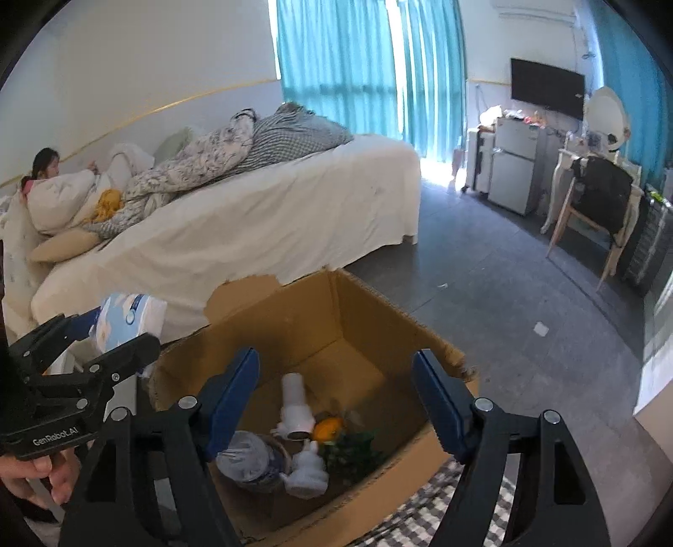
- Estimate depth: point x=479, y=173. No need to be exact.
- The depth is 195 centimeters.
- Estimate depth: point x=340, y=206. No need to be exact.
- The depth is 108 centimeters.
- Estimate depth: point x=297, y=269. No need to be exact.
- The depth is 110 centimeters.
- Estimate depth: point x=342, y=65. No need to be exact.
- The depth is 207 centimeters.
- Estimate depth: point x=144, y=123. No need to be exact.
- The depth is 135 centimeters.
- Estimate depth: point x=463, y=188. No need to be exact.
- The depth is 219 centimeters.
